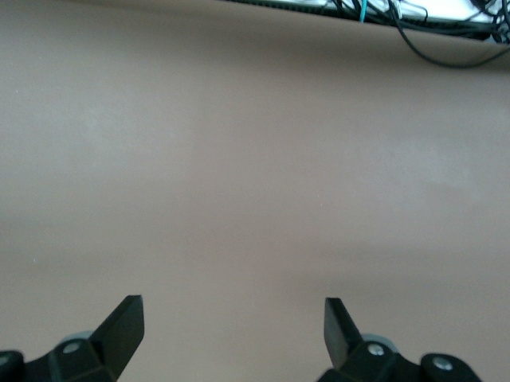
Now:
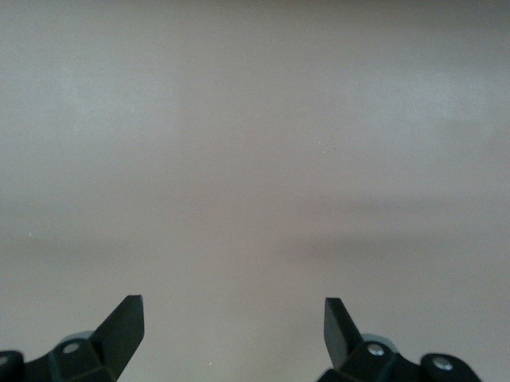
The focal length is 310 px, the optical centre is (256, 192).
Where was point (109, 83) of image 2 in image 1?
[130, 127]
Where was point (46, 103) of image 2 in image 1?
[70, 139]
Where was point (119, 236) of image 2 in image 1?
[120, 269]
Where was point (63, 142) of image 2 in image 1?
[80, 175]
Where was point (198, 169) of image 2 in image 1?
[202, 211]
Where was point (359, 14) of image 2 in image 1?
[360, 87]
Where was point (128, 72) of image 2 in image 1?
[149, 118]
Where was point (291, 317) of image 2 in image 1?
[279, 365]
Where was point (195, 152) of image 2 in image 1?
[202, 195]
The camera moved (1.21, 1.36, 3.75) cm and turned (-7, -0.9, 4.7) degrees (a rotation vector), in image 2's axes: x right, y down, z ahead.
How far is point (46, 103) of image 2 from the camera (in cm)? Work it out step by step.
Match in image 1: (70, 139)
Lens distortion: small
With the camera's turn undone = (70, 139) rotated by (7, 0.9, -4.7) degrees = (67, 115)
Parallax in x = 67 - 46 = 21 px
Pixels from centre = 67 - 256 = -189 px
Depth = (focal length * move right - pixels from centre * move ahead) / parallax = (310 * 1.21 - (-189) * 3.75) / 21 = (375.1 - (-708.75)) / 21 = 1083.85 / 21 = 51.6 cm
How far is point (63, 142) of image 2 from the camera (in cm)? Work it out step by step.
Match in image 1: (80, 175)
Lens distortion: small
With the camera's turn undone = (80, 175) rotated by (7, 0.9, -4.7) degrees = (82, 151)
Parallax in x = 82 - 63 = 19 px
Pixels from centre = 82 - 256 = -174 px
Depth = (focal length * move right - pixels from centre * move ahead) / parallax = (310 * 1.21 - (-174) * 3.75) / 19 = (375.1 - (-652.5)) / 19 = 1027.6 / 19 = 54.1 cm
